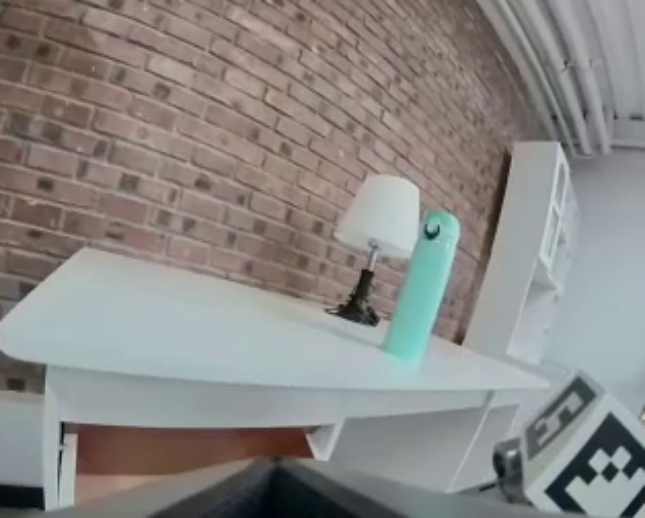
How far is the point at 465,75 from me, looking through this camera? ~1.39 meters
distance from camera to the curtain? can't see any curtain
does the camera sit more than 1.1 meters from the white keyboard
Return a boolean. not in view
